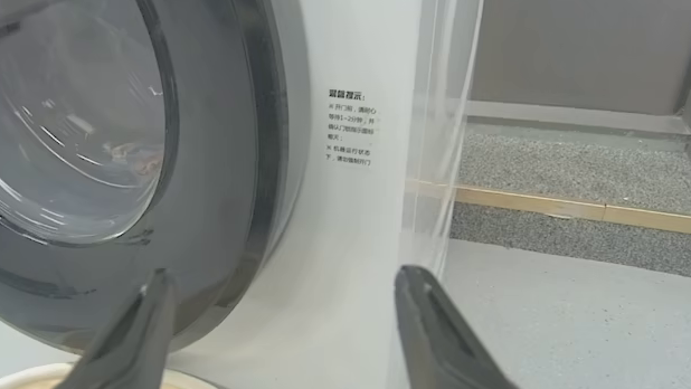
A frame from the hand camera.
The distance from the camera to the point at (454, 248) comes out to 1082 mm.
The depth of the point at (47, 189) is 516 mm.
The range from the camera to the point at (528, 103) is 1320 mm.
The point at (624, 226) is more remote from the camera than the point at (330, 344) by 578 mm.
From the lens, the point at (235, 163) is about 342 mm away.
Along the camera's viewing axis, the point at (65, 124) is 500 mm out.
